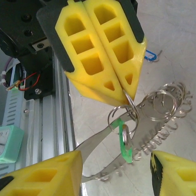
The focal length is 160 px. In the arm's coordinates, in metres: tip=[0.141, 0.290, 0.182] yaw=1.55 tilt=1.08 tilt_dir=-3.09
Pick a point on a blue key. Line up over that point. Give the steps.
Blue key: at (150, 55)
Going straight down, the gripper lands at: (130, 189)
Error right in the picture ≈ 0.062 m
Error up in the picture ≈ 0.272 m
Picture right, in the arm's axes = (cos(yaw), sin(yaw)) = (cos(1.55), sin(1.55)) = (0.021, 1.000)
Picture up, in the arm's axes = (-sin(yaw), cos(yaw)) = (-1.000, 0.021)
Move = error right * picture right + error up * picture up = 0.062 * (0.021, 1.000) + 0.272 * (-1.000, 0.021) = (-0.271, 0.068) m
Goal = tip + move = (0.141, 0.290) + (-0.271, 0.068) = (-0.130, 0.358) m
Length of the move = sqrt((-0.271)^2 + 0.068^2) = 0.279 m
Lined up already (within 0.02 m)? 0.279 >= 0.02, so no
